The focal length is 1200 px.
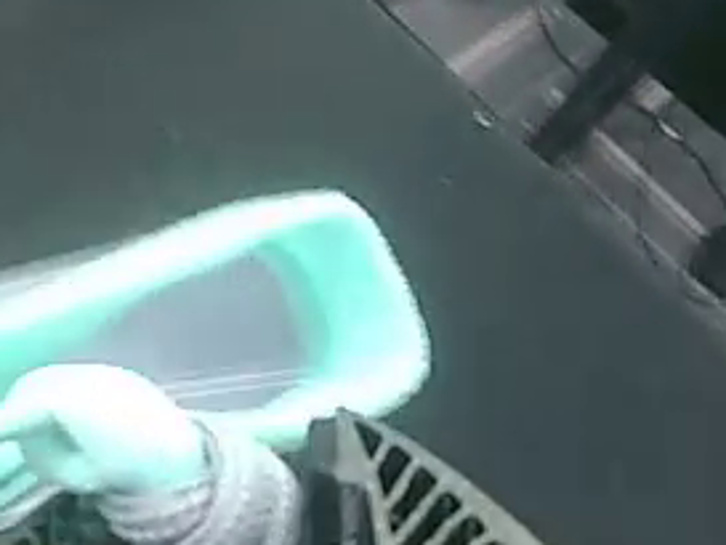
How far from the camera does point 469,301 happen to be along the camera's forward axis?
16.34 inches

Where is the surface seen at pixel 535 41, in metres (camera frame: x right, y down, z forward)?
(0.250, -0.334, 1.759)

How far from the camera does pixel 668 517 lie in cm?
39.9

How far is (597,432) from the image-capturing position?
406 mm

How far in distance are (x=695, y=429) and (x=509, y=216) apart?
3.96 inches

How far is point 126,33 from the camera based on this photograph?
0.420 metres

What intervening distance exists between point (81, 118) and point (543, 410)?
7.09 inches

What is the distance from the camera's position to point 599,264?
450 mm

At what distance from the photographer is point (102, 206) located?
37.7cm

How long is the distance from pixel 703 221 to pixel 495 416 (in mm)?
1408

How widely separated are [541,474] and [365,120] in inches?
5.68

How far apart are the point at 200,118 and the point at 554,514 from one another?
177 mm

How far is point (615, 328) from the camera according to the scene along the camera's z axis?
0.436 metres

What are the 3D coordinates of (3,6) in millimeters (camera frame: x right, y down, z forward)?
(-120, -89, 405)

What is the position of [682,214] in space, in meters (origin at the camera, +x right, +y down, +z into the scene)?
(0.452, -0.083, 1.719)

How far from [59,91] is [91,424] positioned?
30.4cm

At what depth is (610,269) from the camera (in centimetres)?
45.1

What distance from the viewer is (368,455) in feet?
0.400
